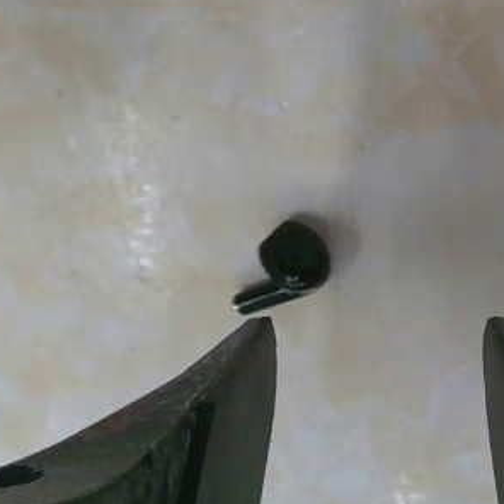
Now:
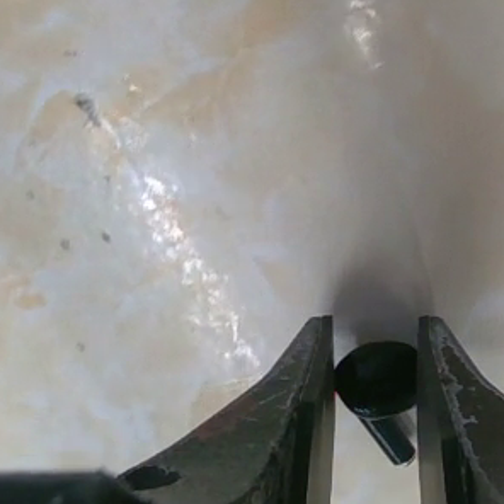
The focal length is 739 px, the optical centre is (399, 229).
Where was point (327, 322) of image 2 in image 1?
on the gripper
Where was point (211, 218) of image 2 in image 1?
out of view
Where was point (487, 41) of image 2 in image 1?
out of view
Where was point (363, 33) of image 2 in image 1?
out of view
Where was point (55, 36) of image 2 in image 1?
out of view
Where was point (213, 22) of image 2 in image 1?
out of view
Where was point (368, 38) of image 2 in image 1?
out of view
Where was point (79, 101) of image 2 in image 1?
out of view
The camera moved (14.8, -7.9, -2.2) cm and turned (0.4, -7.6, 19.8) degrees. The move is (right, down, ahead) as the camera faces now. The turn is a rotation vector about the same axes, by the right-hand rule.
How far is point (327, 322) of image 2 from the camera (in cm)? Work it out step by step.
Match in image 1: it moves with the camera, so can't triangulate
Depth by eye ≈ 13.8 cm
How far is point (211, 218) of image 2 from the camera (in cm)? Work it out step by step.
Match in image 1: out of view, so can't triangulate
Depth by eye ≈ 14.9 cm
